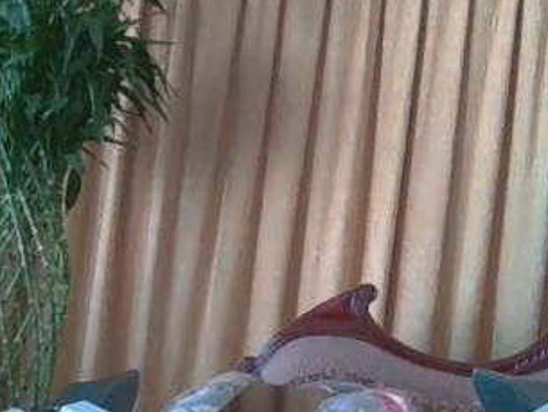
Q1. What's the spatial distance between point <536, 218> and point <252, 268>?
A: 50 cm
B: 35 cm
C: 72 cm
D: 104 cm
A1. D

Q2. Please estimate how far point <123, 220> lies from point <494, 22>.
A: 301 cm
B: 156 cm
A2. B

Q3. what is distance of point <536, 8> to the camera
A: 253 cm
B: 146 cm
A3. A

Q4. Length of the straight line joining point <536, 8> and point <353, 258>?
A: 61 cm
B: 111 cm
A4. B

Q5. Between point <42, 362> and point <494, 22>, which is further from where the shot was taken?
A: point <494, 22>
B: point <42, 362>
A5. A

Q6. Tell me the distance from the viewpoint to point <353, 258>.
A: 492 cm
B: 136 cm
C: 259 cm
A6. C

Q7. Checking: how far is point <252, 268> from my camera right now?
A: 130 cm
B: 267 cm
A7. B

